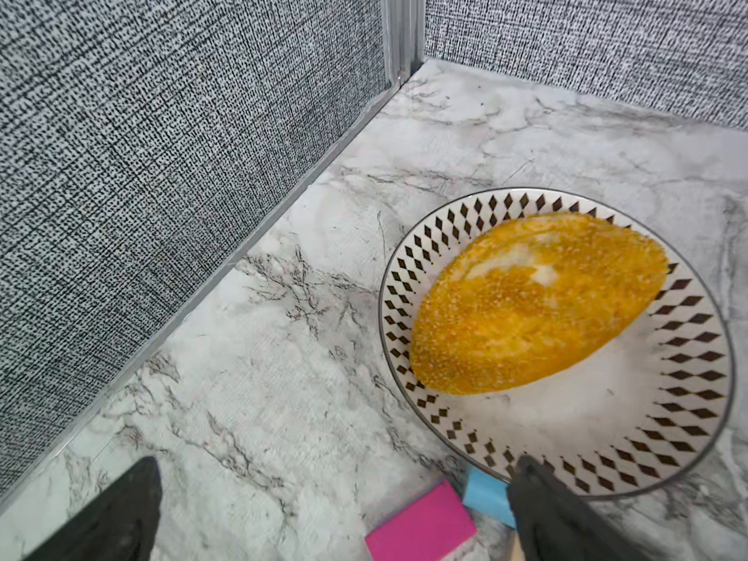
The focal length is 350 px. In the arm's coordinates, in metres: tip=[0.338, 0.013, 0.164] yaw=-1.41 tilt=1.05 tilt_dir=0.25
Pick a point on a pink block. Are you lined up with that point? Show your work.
Pink block: at (419, 533)
Going straight down, the gripper lands at: (366, 498)
Error right in the image ≈ 0.030 m
Error up in the image ≈ -0.018 m
Image right, in the arm's axes = (cos(yaw), sin(yaw)) = (cos(-1.41), sin(-1.41)) = (0.160, -0.987)
Image up, in the arm's axes = (-sin(yaw), cos(yaw)) = (0.987, 0.160)
Move = error right * image right + error up * image up = 0.030 * (0.160, -0.987) + (-0.018) * (0.987, 0.160) = (-0.013, -0.032) m
Goal = tip + move = (0.338, 0.013) + (-0.013, -0.032) = (0.325, -0.019) m
Length of the move = sqrt((-0.013)^2 + (-0.032)^2) = 0.035 m
Lined up (within 0.02 m)? 0.035 >= 0.02, so no
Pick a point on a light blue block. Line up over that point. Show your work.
Light blue block: at (485, 494)
Going straight down, the gripper lands at: (366, 498)
Error right in the image ≈ 0.068 m
Error up in the image ≈ 0.000 m
Image right, in the arm's axes = (cos(yaw), sin(yaw)) = (cos(-1.41), sin(-1.41)) = (0.160, -0.987)
Image up, in the arm's axes = (-sin(yaw), cos(yaw)) = (0.987, 0.160)
Move = error right * image right + error up * image up = 0.068 * (0.160, -0.987) + 0.000 * (0.987, 0.160) = (0.011, -0.067) m
Goal = tip + move = (0.338, 0.013) + (0.011, -0.067) = (0.349, -0.054) m
Length of the move = sqrt(0.011^2 + (-0.067)^2) = 0.068 m
Lined up to begin with (within 0.02 m)? 0.068 >= 0.02, so no
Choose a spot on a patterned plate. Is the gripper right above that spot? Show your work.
Patterned plate: at (709, 333)
Going straight down, the gripper lands at: (366, 498)
Error right in the image ≈ 0.211 m
Error up in the image ≈ 0.076 m
Image right, in the arm's axes = (cos(yaw), sin(yaw)) = (cos(-1.41), sin(-1.41)) = (0.160, -0.987)
Image up, in the arm's axes = (-sin(yaw), cos(yaw)) = (0.987, 0.160)
Move = error right * image right + error up * image up = 0.211 * (0.160, -0.987) + 0.076 * (0.987, 0.160) = (0.109, -0.196) m
Goal = tip + move = (0.338, 0.013) + (0.109, -0.196) = (0.447, -0.183) m
Length of the move = sqrt(0.109^2 + (-0.196)^2) = 0.224 m
Lined up (within 0.02 m)? 0.224 >= 0.02, so no
